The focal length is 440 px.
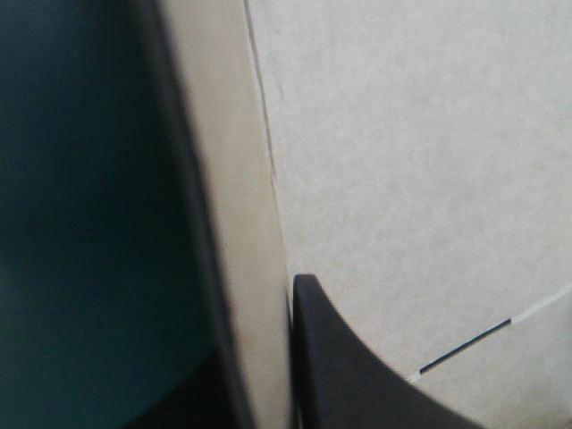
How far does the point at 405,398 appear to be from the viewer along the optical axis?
0.064 m

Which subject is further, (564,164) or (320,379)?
(564,164)

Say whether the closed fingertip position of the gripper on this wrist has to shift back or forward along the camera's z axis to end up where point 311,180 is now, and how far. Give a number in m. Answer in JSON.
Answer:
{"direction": "forward", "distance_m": 0.039}

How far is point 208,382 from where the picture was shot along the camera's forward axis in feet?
0.233

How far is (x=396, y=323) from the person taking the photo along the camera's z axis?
0.194m

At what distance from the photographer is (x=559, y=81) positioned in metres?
0.192

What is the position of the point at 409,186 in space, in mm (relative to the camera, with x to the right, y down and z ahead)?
(51, -2, 177)

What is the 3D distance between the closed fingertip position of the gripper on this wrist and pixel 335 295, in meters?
0.062

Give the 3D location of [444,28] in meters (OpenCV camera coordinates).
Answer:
(0.059, -0.060, 0.163)

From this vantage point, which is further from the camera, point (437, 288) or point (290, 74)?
point (437, 288)

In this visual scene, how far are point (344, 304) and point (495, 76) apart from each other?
0.110 m

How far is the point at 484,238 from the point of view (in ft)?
0.659

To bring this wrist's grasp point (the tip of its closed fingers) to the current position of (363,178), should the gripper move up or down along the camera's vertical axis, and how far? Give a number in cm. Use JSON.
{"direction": "up", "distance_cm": 3.7}

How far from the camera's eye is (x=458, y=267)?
200mm

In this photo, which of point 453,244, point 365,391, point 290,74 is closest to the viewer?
point 365,391

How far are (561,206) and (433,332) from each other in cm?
8.7

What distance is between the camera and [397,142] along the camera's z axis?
0.555 feet

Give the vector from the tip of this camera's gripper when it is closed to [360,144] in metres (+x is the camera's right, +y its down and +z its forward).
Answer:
(0.027, -0.049, 0.043)

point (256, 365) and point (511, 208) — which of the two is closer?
point (256, 365)

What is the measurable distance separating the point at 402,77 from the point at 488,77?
0.136 feet

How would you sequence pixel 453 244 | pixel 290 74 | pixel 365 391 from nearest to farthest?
pixel 365 391 → pixel 290 74 → pixel 453 244

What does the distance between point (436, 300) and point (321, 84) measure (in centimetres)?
11.3

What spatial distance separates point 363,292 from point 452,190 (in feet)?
0.187

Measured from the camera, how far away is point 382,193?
0.568ft

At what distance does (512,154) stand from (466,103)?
0.037 meters

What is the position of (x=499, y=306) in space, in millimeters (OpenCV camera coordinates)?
(105, 55, 217)

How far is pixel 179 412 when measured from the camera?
0.204ft
